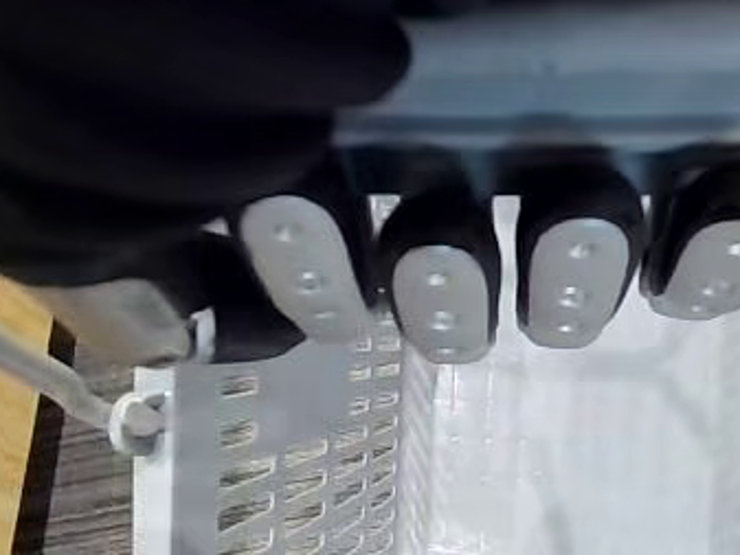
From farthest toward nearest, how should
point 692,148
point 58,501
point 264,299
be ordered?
point 58,501
point 264,299
point 692,148

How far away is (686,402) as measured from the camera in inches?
13.33

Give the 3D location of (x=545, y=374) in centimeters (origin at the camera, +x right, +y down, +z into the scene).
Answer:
(9.9, 5.4, 36.1)

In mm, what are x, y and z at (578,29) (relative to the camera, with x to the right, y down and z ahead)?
(22, -26, 73)

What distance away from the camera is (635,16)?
0.228 feet

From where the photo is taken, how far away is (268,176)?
7.2 cm

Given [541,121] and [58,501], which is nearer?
[541,121]

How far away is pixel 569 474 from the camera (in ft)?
1.155

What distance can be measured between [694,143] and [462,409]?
30.9 cm

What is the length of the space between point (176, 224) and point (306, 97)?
1.9 centimetres

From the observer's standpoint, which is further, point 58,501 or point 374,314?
point 58,501

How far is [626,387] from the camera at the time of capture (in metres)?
0.348

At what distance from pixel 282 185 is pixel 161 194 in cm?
1.4

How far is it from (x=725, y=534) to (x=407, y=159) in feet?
1.091

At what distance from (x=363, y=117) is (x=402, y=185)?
10 mm

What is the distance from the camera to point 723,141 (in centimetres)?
7.2

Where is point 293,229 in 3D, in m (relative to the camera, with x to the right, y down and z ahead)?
(-0.009, -0.005, 0.080)

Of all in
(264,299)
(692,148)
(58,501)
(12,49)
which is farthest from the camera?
(58,501)

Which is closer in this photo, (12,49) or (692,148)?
(12,49)

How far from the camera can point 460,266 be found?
0.080m

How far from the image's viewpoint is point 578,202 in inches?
2.94

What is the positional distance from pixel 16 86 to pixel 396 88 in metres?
0.038

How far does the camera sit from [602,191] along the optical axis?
0.075 meters
